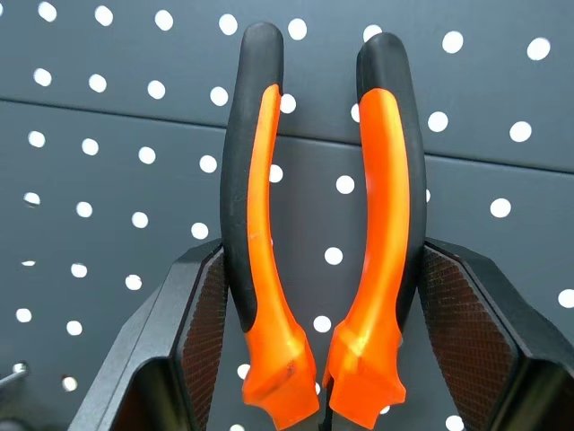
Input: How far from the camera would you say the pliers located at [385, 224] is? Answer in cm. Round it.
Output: Roughly 9 centimeters.
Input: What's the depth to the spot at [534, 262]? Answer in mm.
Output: Estimated at 119 millimeters.
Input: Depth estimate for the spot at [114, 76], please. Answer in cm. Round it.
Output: About 13 centimeters from the camera.
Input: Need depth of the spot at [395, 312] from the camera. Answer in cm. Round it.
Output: About 8 centimeters from the camera.
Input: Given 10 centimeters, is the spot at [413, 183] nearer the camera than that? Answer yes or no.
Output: Yes.
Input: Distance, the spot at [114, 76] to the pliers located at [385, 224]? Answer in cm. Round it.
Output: I'd say 11 centimeters.
